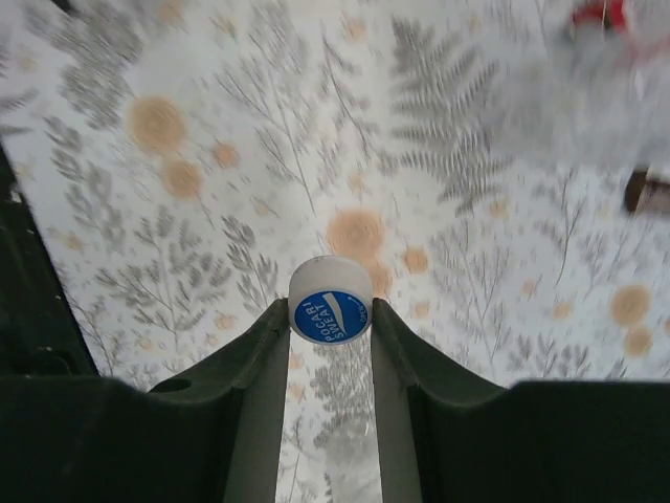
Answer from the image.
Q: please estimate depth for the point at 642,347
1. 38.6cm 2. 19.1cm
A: 1
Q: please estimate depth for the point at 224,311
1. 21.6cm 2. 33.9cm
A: 2
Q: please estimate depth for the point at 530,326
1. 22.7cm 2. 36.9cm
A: 2
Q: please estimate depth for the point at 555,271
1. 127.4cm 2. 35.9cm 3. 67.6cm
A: 2
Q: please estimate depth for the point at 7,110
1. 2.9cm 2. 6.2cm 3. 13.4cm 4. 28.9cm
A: 4
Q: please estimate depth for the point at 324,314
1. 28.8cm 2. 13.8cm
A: 2
